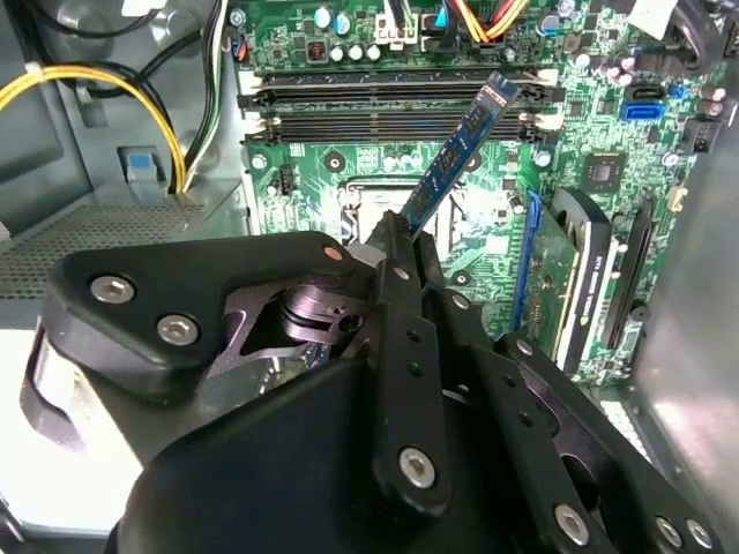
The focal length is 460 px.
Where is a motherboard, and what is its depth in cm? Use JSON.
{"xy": [552, 227], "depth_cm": 22.7}
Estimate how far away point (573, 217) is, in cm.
21.1
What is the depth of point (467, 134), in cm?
15.3
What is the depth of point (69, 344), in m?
0.070
